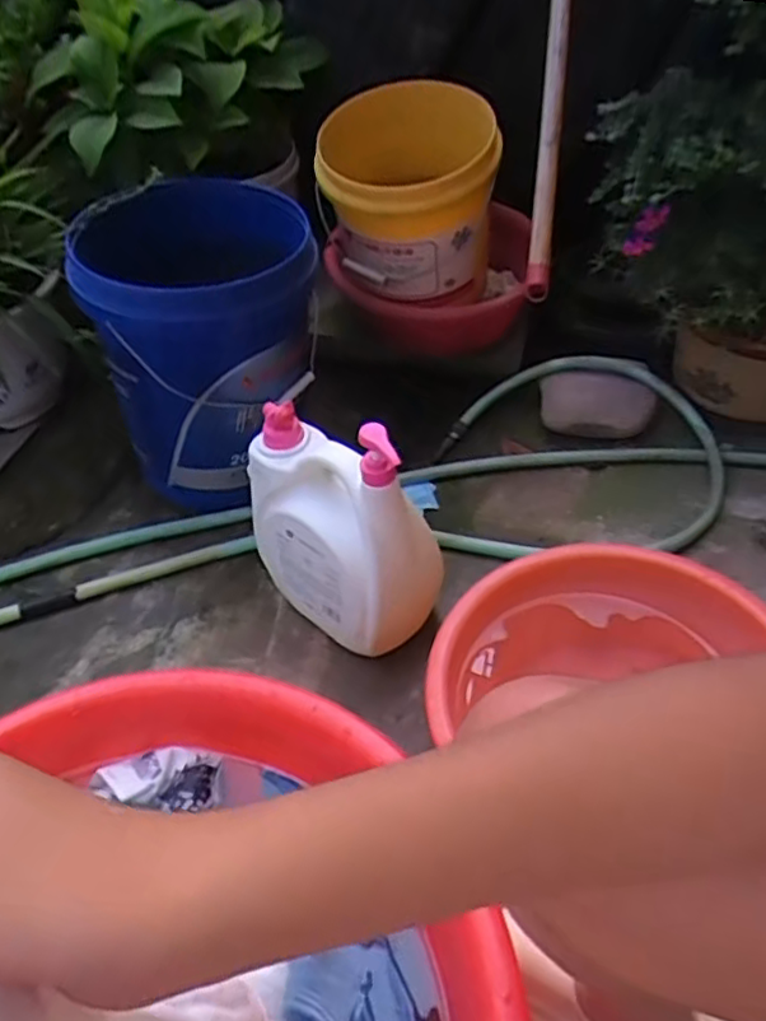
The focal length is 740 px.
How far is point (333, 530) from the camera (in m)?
0.805
